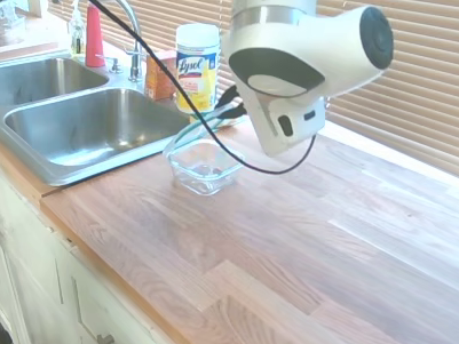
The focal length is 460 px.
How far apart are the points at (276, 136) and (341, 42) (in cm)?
21.3
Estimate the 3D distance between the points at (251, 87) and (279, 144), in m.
0.154
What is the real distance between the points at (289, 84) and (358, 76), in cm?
7.6
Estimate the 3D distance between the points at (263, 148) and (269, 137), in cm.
2.5
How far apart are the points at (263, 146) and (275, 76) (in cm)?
22.3
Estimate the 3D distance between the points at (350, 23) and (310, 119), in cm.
17.3
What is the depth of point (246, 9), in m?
0.483
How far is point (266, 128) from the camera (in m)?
0.673
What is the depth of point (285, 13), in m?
0.470
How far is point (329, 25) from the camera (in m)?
0.470
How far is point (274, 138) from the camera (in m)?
0.666
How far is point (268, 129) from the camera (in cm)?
67.0
